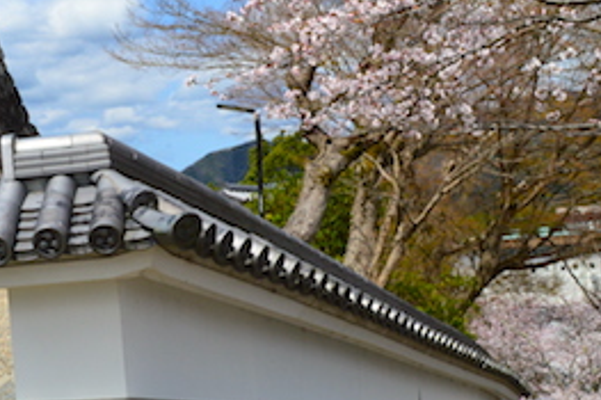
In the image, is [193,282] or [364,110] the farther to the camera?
[364,110]

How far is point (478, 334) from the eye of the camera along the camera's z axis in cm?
3331

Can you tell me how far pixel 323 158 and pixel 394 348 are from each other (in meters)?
5.63

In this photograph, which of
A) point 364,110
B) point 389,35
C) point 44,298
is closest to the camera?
point 44,298

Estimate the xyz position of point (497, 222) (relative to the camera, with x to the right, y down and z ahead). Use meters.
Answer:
(3.24, 0.40, 20.28)

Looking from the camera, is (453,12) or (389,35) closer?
(453,12)

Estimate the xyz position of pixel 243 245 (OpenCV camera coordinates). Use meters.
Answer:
(-0.27, 0.21, 5.51)

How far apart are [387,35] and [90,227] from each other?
30.9 feet

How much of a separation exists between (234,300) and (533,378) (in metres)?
28.7

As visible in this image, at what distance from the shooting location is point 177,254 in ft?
16.4

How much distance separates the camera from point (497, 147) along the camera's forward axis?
17.8m

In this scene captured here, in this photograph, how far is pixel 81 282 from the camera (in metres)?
5.10

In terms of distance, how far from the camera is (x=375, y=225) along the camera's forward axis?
61.6ft

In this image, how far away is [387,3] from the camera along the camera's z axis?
7888 millimetres

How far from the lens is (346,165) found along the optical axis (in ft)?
49.3

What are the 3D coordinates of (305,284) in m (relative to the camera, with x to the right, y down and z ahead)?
(0.02, 0.46, 6.49)

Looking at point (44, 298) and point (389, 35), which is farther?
point (389, 35)

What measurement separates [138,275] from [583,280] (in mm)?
31151

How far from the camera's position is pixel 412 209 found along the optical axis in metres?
17.9

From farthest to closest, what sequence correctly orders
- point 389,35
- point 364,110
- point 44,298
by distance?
point 389,35 > point 364,110 > point 44,298

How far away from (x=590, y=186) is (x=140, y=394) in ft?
53.3

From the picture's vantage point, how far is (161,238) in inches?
185

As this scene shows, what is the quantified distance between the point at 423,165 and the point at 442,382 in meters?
8.35
